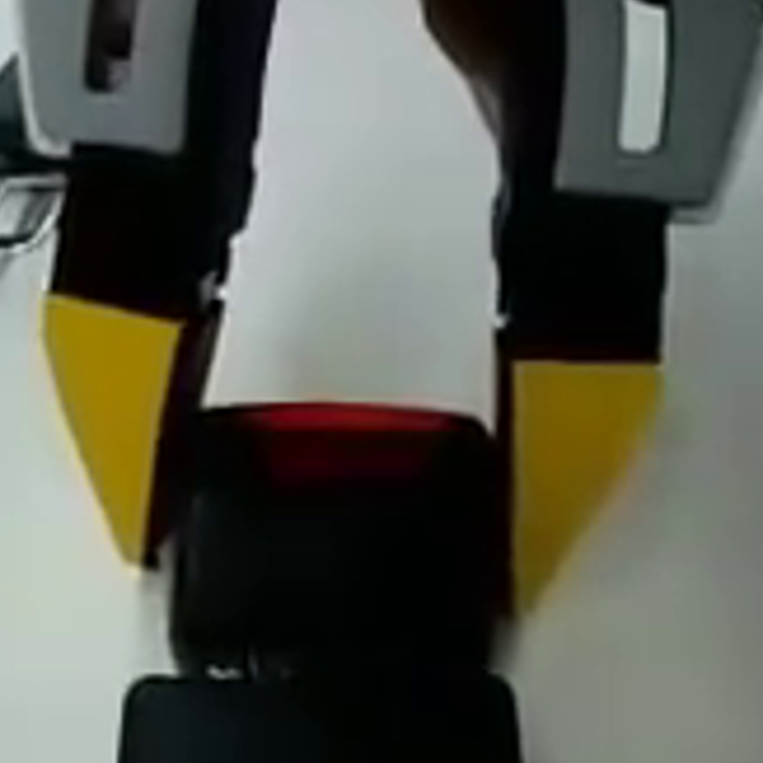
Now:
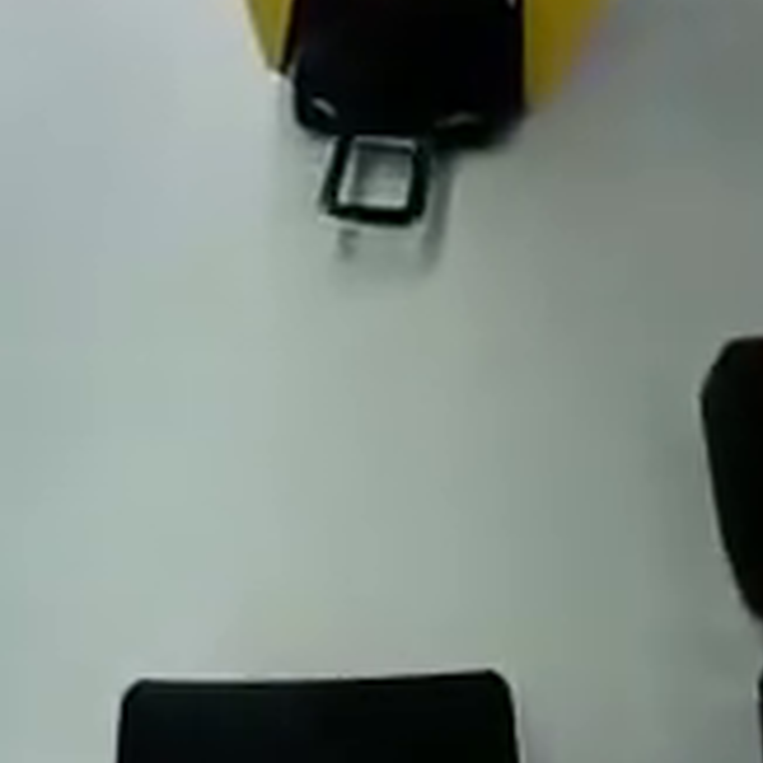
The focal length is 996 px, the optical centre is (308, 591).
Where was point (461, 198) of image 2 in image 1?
hidden
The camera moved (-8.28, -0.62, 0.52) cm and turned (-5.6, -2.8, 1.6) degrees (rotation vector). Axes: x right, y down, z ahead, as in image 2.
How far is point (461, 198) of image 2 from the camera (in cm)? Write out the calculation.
Match in image 1: hidden, so can't triangulate
Depth: about 20.9 cm
